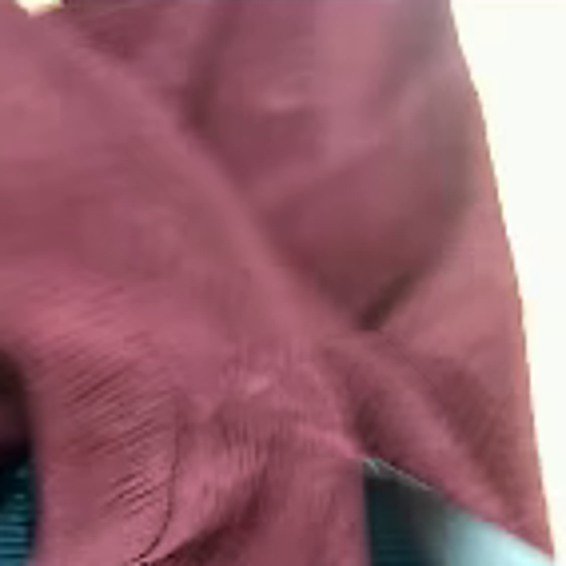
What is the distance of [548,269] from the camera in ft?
0.703

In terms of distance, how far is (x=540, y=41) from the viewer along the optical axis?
0.707 feet

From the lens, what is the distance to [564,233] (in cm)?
21.4

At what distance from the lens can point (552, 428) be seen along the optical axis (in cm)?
21.6

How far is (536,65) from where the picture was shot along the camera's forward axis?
215 mm

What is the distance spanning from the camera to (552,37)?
0.215 m

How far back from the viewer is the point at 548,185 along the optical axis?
0.214m
